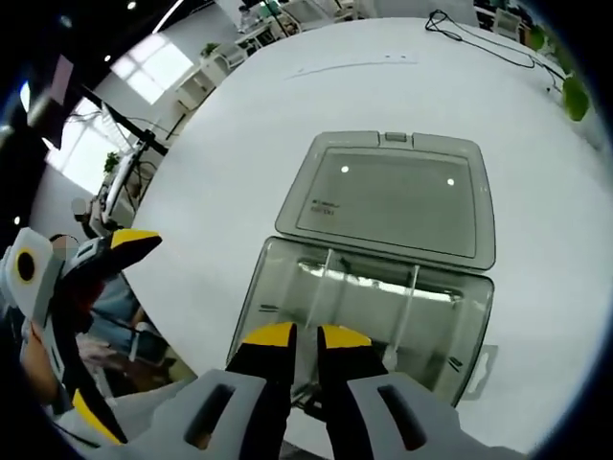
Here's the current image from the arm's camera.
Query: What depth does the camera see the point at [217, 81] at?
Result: ~103.9 in
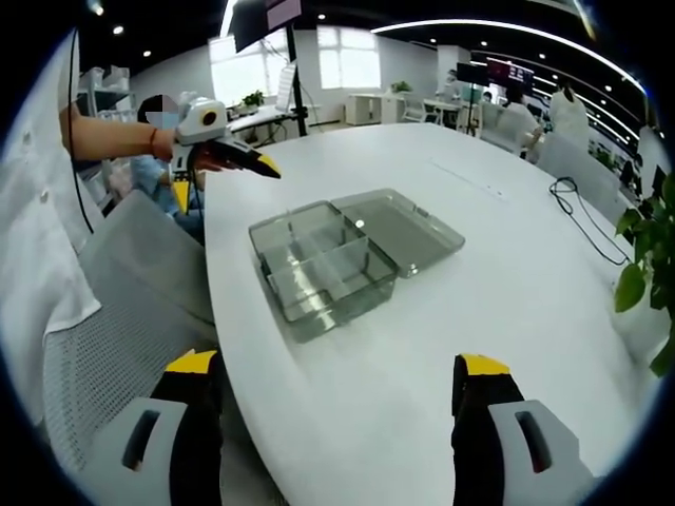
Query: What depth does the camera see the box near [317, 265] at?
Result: ~8.8 in
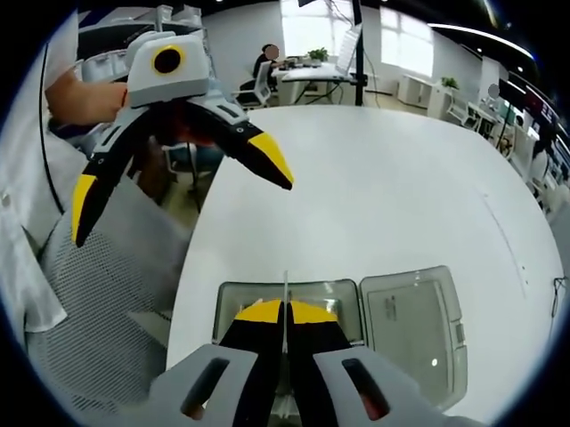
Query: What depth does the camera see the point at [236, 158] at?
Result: ~5.7 in
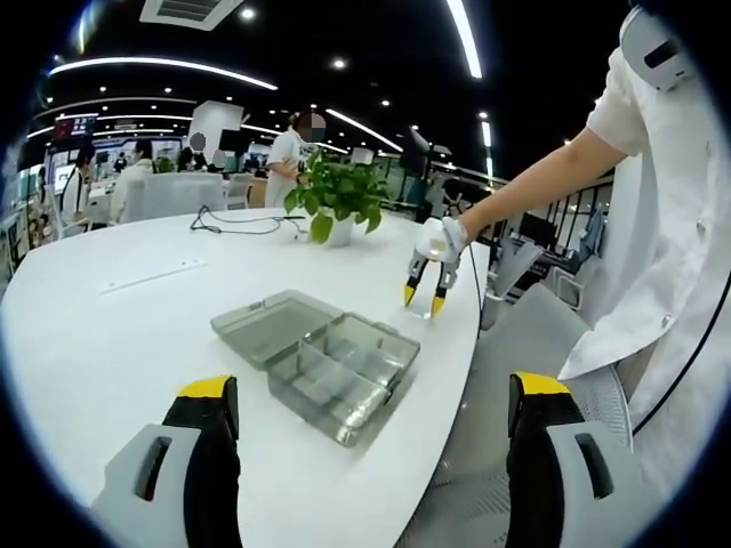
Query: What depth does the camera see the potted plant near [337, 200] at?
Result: ~27.8 in
